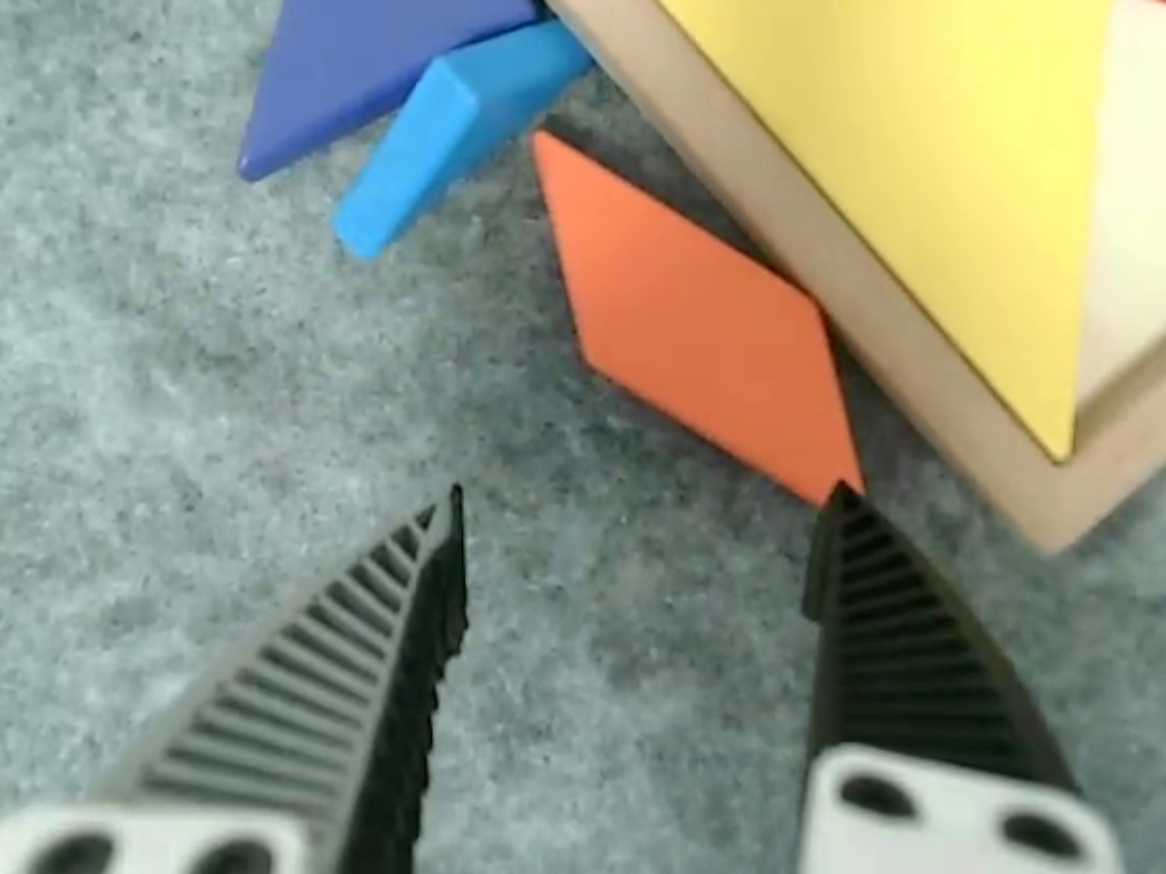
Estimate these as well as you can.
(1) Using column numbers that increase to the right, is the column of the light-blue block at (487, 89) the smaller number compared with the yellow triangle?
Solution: yes
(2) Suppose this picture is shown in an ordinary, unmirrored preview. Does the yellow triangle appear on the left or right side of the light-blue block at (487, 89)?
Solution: right
